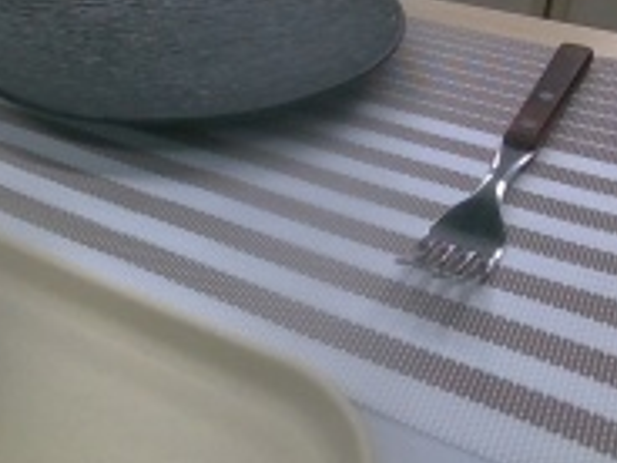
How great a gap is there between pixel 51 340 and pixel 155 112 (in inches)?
3.98

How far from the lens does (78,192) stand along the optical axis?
25.4 cm

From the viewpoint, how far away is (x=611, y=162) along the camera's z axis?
11.13 inches

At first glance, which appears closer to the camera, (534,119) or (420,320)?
(420,320)

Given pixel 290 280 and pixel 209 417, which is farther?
pixel 290 280

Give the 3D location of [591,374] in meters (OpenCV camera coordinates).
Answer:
(0.074, 0.037, 0.200)

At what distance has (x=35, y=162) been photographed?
10.51 inches

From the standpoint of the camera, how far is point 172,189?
25.8cm

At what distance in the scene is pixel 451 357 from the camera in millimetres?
203

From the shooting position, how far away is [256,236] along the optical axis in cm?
23.9

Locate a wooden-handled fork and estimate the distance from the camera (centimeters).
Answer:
(508, 162), 27.5 centimeters

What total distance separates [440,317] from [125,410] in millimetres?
92

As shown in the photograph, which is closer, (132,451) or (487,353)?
(132,451)

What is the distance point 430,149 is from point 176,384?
0.147 metres

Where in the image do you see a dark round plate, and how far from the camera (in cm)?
(176,31), 35.0 cm

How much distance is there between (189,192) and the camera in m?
0.257

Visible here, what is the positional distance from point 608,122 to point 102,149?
0.206 metres

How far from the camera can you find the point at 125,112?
0.863ft

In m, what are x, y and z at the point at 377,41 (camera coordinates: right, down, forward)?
(0.030, -0.083, 0.318)
